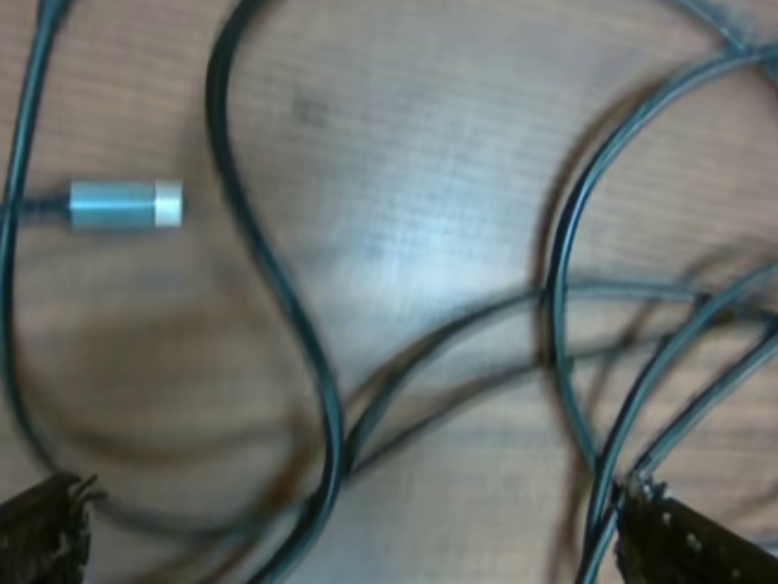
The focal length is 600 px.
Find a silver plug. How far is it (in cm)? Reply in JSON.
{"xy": [113, 205], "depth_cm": 16.4}
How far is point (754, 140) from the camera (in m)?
0.181
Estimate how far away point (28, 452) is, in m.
0.166
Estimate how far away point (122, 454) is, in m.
0.168
